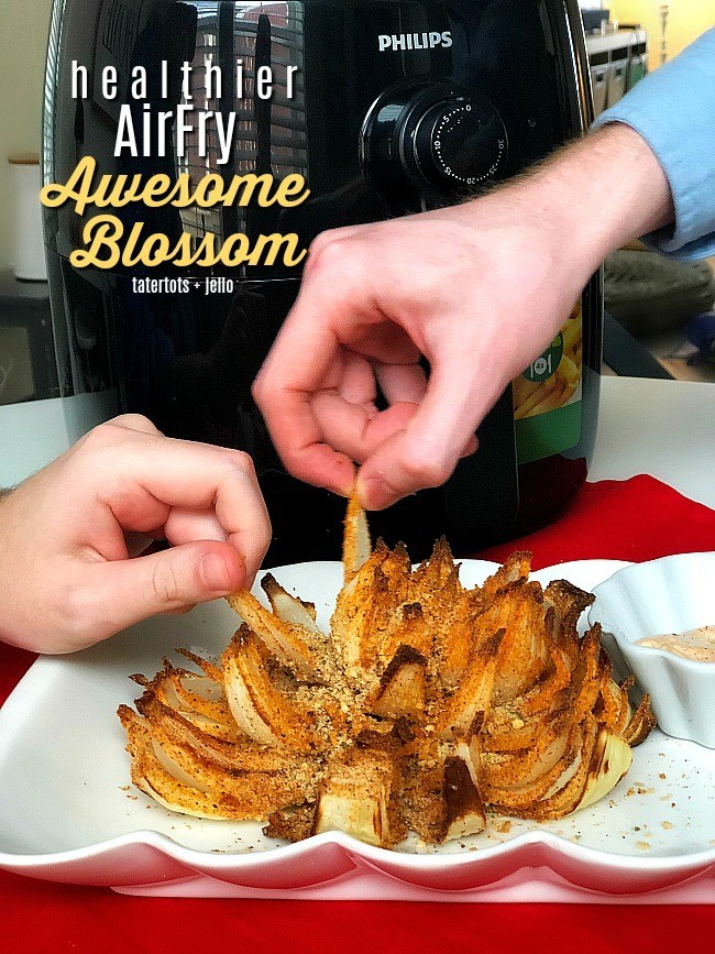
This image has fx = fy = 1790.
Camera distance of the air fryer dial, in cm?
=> 82.1 cm
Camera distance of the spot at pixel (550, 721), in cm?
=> 68.0 cm
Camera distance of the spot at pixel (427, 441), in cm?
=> 70.4 cm
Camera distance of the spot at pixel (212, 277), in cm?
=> 83.2 cm
